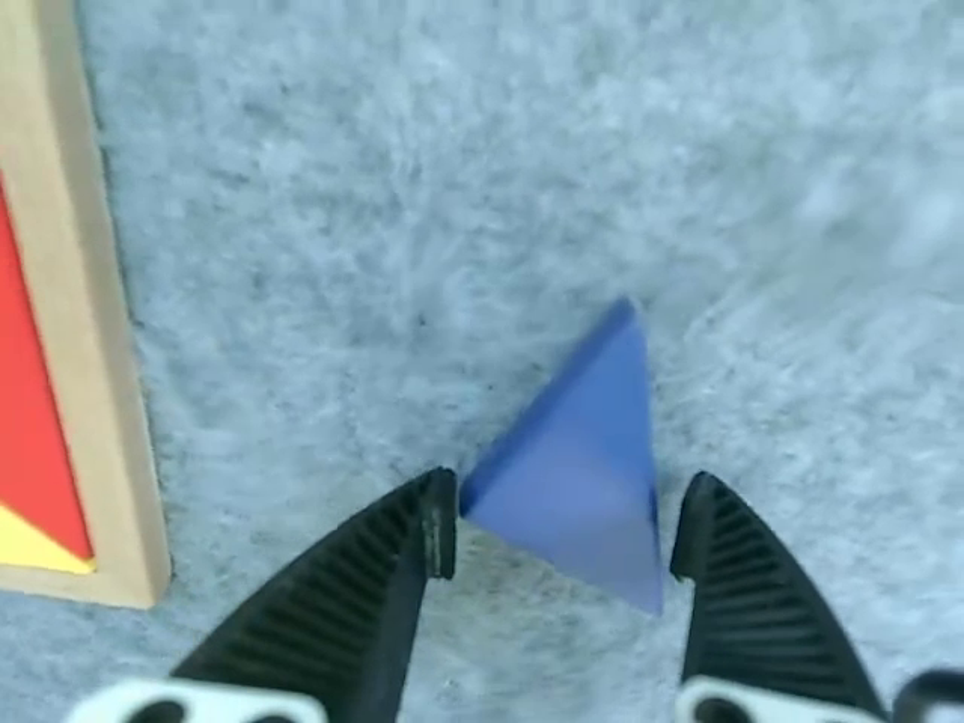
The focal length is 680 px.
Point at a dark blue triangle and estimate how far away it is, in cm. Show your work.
Position in the image: (579, 461)
Opposite edges: (475, 465), (652, 454)
Apparent size = sqrt((652 - 475)**2 + (465 - 454)**2) = 177 px
True size ~ 3.2 cm
Depth = focal length * true size / apparent size = 680 * 3.2 / 177 = 12.3 cm
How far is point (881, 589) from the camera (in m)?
0.137
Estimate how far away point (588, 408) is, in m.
0.112
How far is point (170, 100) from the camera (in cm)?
9.6
